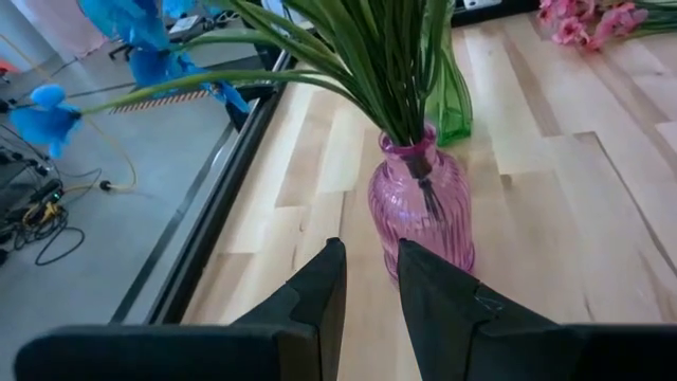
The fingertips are 15 cm off the table.
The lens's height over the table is 24 cm.
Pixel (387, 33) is 18 cm above the table.
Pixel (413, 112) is 14 cm above the table.
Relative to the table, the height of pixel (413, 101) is 14 cm.
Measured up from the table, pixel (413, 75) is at 16 cm.
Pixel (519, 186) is 0 cm above the table.
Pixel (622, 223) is 0 cm above the table.
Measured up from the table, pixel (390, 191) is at 9 cm.
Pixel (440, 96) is 4 cm above the table.
